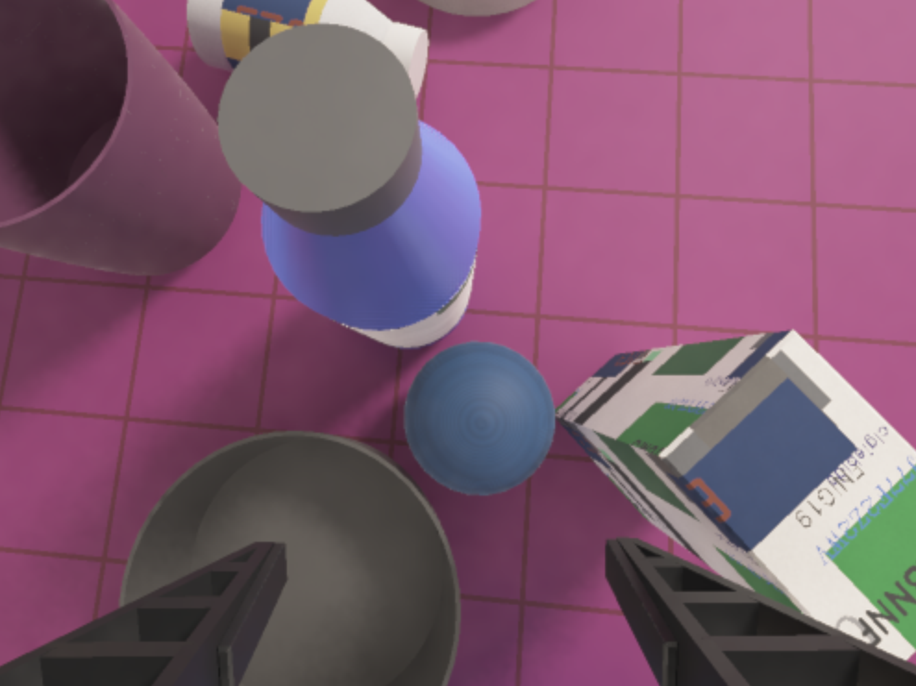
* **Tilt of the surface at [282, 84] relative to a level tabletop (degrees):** 0 degrees
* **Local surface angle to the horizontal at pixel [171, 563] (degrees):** 81 degrees
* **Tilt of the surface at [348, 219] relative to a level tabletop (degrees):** 90 degrees
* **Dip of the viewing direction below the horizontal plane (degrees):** 86 degrees
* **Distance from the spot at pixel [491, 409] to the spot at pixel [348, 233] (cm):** 9.8 centimetres
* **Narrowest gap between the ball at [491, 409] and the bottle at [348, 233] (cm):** 0.6 centimetres
